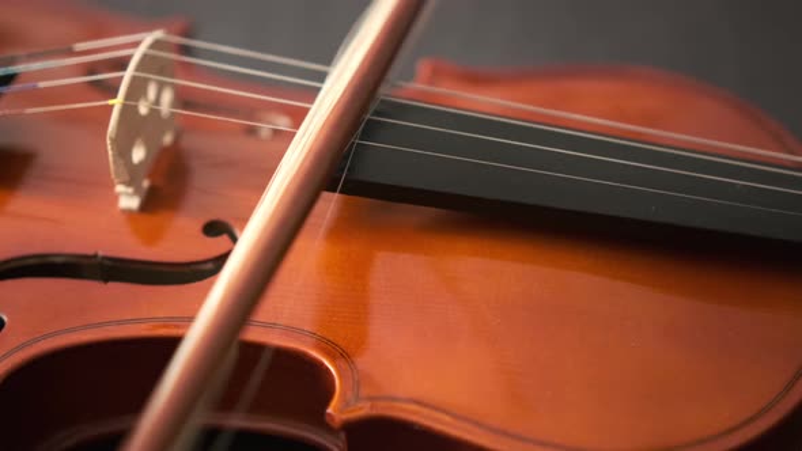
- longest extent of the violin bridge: 4.1 cm
